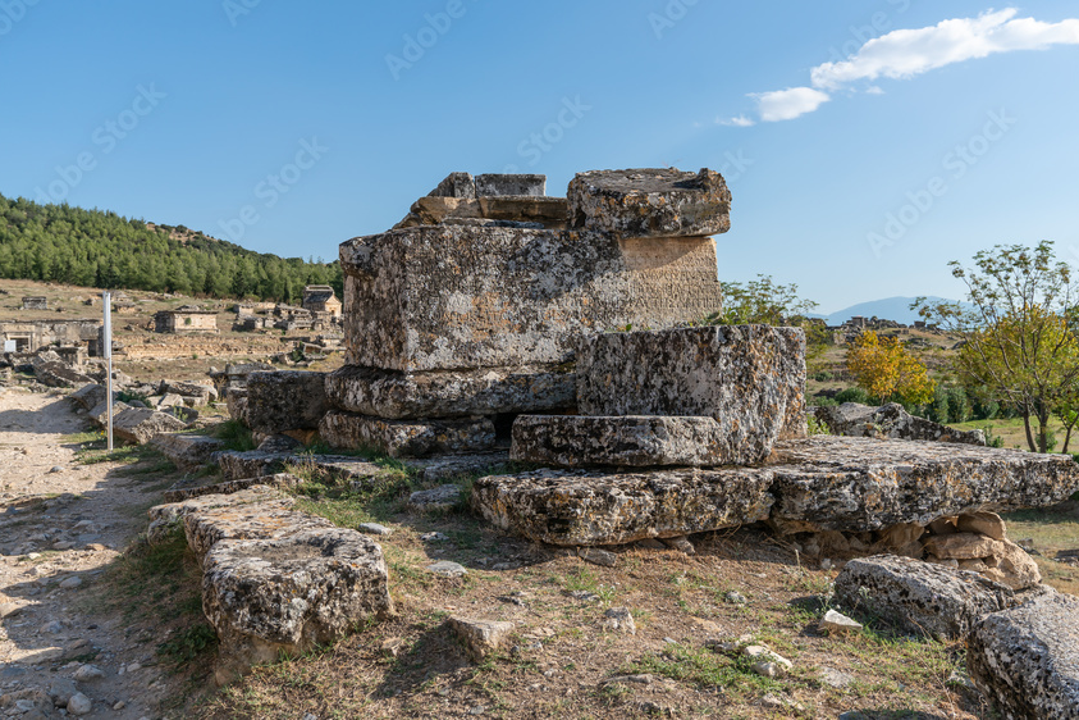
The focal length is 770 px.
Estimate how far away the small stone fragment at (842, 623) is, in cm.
349.6
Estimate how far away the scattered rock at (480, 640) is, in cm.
305.3
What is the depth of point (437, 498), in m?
4.926
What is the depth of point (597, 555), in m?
4.184
